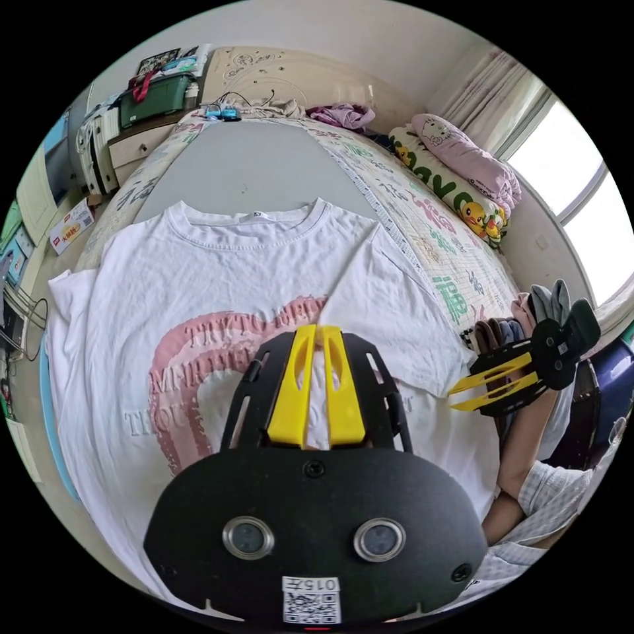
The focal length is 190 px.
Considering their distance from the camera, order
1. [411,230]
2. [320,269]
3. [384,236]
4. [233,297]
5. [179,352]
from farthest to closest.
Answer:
1. [411,230]
2. [384,236]
3. [320,269]
4. [233,297]
5. [179,352]

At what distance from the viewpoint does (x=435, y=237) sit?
45.8 cm

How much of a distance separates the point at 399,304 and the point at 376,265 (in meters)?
0.073

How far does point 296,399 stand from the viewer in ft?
0.243

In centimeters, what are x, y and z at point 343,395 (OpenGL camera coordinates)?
(1.0, -3.1, -7.5)

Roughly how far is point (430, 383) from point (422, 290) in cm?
16.7

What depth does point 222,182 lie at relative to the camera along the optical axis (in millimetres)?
276

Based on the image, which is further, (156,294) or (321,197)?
(321,197)

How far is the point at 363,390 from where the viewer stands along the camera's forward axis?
7.7 cm

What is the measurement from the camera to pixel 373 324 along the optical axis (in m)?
0.230

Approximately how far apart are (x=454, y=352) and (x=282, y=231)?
0.340 metres

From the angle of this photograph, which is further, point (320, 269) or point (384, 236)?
point (384, 236)

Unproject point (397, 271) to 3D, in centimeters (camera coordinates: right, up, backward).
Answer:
(13.3, 8.9, -29.7)

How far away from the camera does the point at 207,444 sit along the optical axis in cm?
12.5

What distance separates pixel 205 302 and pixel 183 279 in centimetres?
4.5

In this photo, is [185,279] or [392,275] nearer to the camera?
[185,279]

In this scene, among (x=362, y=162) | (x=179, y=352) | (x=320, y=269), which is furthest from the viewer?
(x=362, y=162)

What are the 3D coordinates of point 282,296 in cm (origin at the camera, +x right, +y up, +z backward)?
(-4.3, 3.0, -21.1)

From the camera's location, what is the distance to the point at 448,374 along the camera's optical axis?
0.237 m

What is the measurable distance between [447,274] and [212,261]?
0.489 meters

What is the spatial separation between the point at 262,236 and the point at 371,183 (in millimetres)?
472

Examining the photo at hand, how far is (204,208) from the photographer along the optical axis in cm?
23.6

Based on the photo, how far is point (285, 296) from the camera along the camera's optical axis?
21.2 cm
